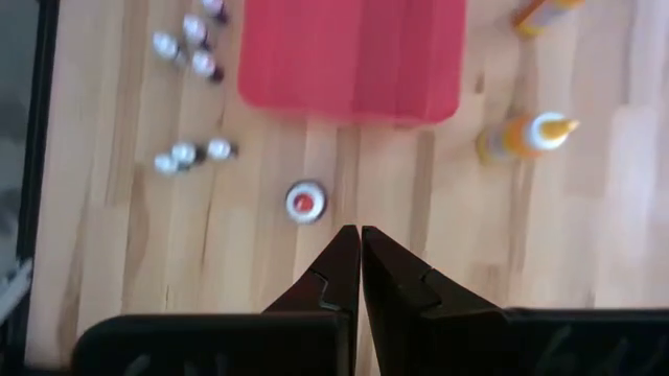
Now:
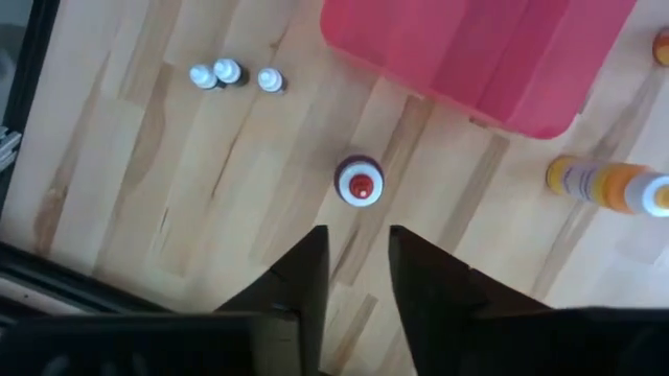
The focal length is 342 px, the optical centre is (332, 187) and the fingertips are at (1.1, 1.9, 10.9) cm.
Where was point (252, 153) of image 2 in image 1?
[226, 213]
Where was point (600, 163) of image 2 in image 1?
[508, 124]
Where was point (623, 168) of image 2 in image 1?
[519, 120]
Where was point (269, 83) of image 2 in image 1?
[218, 151]
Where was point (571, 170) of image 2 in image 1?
[490, 138]
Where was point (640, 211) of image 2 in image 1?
[539, 148]
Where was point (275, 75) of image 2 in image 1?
[222, 143]
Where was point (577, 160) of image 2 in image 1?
[492, 128]
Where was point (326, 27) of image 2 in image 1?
[248, 93]
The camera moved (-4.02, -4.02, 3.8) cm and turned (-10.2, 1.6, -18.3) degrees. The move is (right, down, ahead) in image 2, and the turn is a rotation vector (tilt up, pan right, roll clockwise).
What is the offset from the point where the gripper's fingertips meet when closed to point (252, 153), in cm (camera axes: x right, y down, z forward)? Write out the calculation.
In image 1: (226, 213)
Lens distortion: small
Corrected for the turn = (226, 213) rotated by (10.2, -1.6, 18.3) degrees = (221, 116)
Shift in y = 116 - 153 = -37 px
Pixels from centre = 116 - 187 = -71 px
Depth = (focal length × move down - pixels from centre × move ahead) / shift = (342 × (-4.02) - (-71) × 3.8) / (-37) = (-1374.84 - (-269.8)) / (-37) = -1105.04 / (-37) = 29.9 cm
Right of the camera = (x - centre x) × depth / focal length = (252 - 332) × 29.9 / 342 = -7.0 cm
Down from the camera = (y - centre y) × depth / focal length = (153 - 187) × 29.9 / 342 = -3.0 cm
Offset = (right, down, depth) - fingertips = (-7.0, -3.0, 29.9) - (1.1, 1.9, 10.9) = (-8.1, -4.9, 19.0) cm
Between the fingers? no
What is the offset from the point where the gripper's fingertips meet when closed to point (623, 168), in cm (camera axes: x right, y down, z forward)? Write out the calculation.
In image 1: (519, 120)
Lens distortion: small
Corrected for the turn = (519, 120) rotated by (10.2, -1.6, 18.3) degrees = (535, 120)
Shift in x = 535 - 623 = -88 px
Pixels from centre = 535 - 332 = 203 px
Depth = (focal length × move right - pixels from centre × move ahead) / shift = (342 × (-4.02) - 203 × 3.8) / (-88) = (-1374.84 - 771.4) / (-88) = -2146.24 / (-88) = 24.4 cm
Right of the camera ≈ 21.1 cm
Down from the camera ≈ -1.4 cm
Offset = (right, down, depth) - fingertips = (21.1, -1.4, 24.4) - (1.1, 1.9, 10.9) = (20.0, -3.3, 13.5) cm
Between the fingers? no
